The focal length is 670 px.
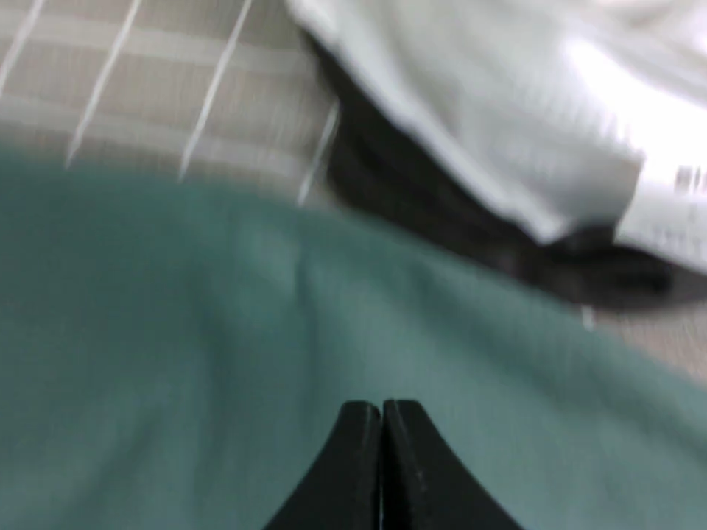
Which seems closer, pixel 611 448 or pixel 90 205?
pixel 611 448

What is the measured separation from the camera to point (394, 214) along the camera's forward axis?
21.2 cm

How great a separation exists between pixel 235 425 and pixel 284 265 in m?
0.054

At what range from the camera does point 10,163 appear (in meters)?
0.262

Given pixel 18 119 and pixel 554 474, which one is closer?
pixel 554 474

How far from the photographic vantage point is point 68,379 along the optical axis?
0.226 m

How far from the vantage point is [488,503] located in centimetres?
8.1

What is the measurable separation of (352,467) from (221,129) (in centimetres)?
18.4

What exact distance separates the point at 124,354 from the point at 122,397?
0.014 metres

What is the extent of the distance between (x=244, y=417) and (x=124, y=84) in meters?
0.148

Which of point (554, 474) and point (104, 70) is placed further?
point (104, 70)

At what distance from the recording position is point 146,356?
220 mm

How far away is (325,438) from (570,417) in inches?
2.72

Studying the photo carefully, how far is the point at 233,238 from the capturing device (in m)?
0.227

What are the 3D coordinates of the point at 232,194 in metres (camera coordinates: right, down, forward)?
(-0.043, -0.025, 0.236)

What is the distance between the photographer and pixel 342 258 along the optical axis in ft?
0.711

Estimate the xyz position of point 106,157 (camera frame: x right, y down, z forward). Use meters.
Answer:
(-0.093, -0.040, 0.255)

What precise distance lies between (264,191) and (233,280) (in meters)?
0.035

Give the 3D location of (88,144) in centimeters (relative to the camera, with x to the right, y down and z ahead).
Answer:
(-10.4, -4.7, 26.4)

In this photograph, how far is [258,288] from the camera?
0.219 meters

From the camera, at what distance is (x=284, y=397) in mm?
203
